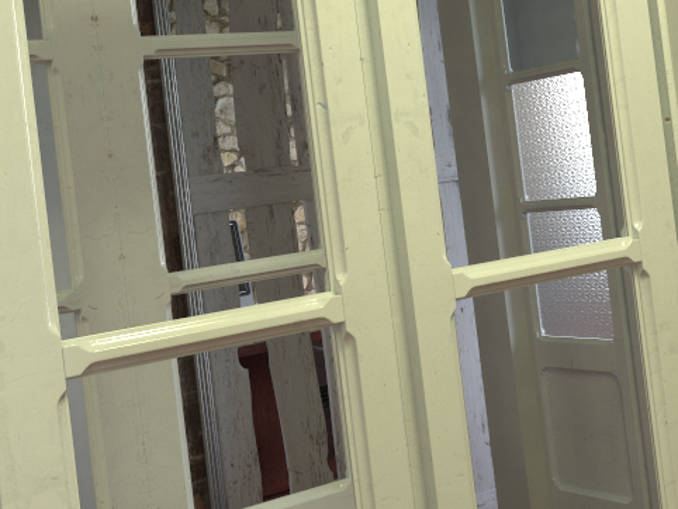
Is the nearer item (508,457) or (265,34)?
(265,34)

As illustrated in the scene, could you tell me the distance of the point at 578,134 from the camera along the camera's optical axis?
3841mm

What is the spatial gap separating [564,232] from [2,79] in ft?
9.41

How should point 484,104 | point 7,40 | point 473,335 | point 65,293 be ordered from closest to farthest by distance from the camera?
point 7,40 → point 65,293 → point 484,104 → point 473,335

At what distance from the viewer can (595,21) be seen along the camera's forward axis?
3.68 m

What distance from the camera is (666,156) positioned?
180 cm

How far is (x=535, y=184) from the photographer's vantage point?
406 cm

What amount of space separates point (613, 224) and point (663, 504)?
205 cm

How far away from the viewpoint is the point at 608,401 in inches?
154

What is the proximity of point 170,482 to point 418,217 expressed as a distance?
964 millimetres

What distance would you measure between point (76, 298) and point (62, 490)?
0.93 meters

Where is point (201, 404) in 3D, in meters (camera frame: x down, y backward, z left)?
(0.46, -4.01, 0.42)

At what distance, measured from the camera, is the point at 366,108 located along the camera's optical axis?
5.11 feet

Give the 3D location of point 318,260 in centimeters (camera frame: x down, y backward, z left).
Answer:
(1, -248, 4)

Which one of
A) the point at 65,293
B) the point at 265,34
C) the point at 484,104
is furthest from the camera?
the point at 484,104

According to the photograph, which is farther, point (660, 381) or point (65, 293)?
point (65, 293)

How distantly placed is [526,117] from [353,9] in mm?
2569

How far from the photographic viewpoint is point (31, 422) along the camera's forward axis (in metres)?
1.32

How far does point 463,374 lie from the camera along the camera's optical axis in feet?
15.0

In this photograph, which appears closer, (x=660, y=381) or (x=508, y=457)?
(x=660, y=381)

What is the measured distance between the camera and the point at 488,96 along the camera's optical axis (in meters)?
4.10

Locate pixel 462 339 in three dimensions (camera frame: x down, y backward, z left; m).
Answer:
(0.31, -4.56, -0.45)

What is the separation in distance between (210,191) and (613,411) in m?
1.45
